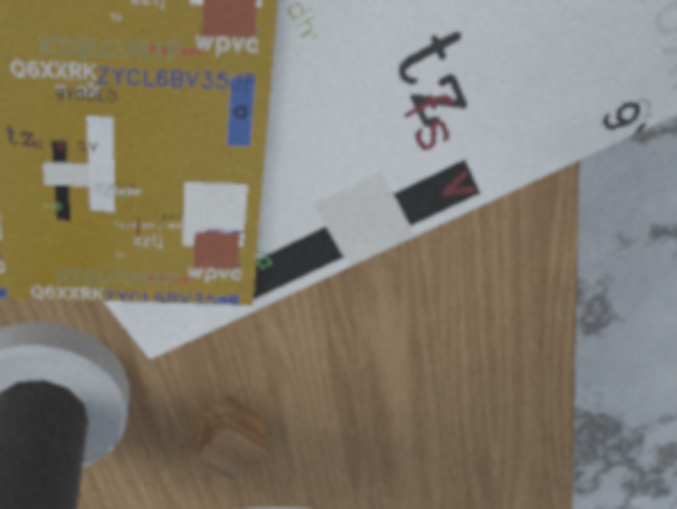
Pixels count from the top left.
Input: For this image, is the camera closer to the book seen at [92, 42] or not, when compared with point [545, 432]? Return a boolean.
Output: true
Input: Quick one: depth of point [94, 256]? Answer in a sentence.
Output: The camera is 452 millimetres from point [94, 256].
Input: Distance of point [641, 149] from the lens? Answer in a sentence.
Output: It's roughly 1179 millimetres from the lens.
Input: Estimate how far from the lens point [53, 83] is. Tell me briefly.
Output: About 404 millimetres from the camera.
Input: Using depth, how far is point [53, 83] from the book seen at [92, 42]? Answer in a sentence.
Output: The distance is about 25 millimetres.
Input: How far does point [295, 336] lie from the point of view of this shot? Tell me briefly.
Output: 506 millimetres or so.
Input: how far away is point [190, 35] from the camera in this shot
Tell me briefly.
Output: Somewhere near 401 millimetres.
